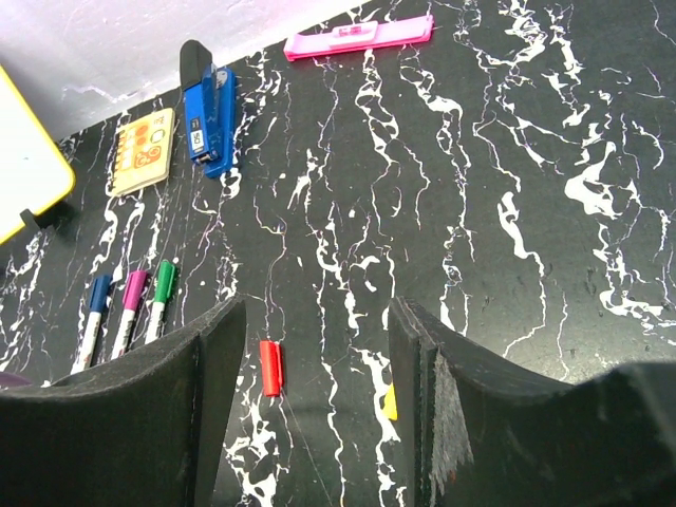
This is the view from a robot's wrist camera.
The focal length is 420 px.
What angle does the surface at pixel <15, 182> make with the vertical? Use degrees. 59 deg
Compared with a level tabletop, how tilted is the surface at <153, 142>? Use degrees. 4 deg
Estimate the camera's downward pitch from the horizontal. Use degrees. 57 deg
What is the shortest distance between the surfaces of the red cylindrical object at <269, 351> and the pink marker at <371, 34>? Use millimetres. 295 mm
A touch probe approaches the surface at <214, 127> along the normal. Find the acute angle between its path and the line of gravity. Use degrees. 90 deg
